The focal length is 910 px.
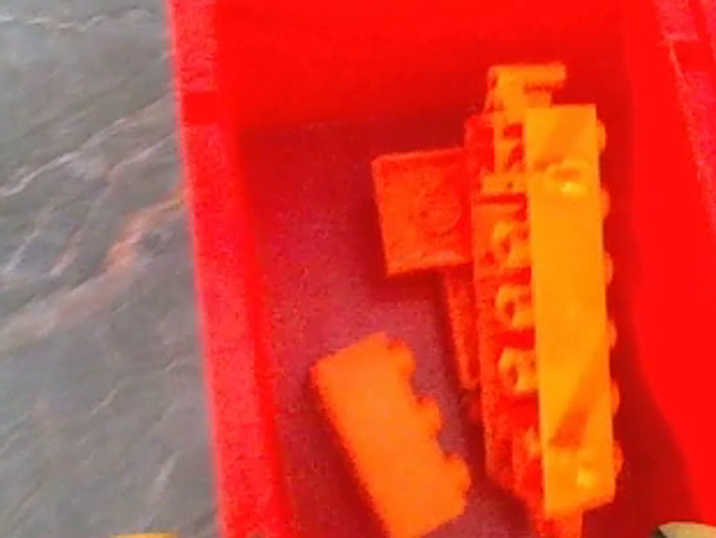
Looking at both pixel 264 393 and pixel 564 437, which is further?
pixel 564 437

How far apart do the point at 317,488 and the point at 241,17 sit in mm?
125

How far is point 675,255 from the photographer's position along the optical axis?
210 millimetres

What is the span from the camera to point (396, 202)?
0.24 metres

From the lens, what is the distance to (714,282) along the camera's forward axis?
196mm

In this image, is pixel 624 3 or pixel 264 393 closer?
pixel 264 393

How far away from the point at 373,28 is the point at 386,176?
0.144 feet

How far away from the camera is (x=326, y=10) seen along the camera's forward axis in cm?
20.8

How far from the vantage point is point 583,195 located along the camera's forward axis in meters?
0.21

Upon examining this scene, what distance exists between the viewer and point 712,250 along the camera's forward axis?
19.6cm

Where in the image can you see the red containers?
[209,262]

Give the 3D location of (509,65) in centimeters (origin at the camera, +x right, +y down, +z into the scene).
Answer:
(4.0, -5.3, 23.6)

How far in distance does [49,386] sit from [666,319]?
16.3 centimetres

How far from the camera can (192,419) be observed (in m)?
0.25

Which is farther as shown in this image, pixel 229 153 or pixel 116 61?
pixel 116 61

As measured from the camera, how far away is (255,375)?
0.18m

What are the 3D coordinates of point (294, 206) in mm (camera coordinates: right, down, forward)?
(-18, -18, 266)

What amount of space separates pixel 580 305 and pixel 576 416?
0.03 m
